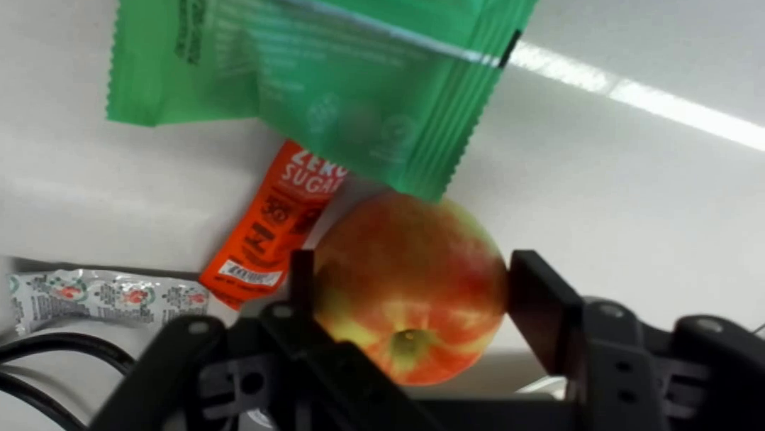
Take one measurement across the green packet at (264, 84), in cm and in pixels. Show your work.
Real size: about 10.0 cm
Opposite edges: (108, 84), (495, 84)
Apparent size = 495 - 108 = 387 px
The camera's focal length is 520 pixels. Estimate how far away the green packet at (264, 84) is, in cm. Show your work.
Distance = focal length * real size / apparent size = 520 * 10.0 / 387 = 13.4 cm
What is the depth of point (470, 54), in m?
0.129
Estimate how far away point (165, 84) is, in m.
0.132
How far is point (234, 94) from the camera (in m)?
0.130
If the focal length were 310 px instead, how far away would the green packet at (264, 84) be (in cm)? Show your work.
Distance = focal length * real size / apparent size = 310 * 10.0 / 387 = 8.0 cm
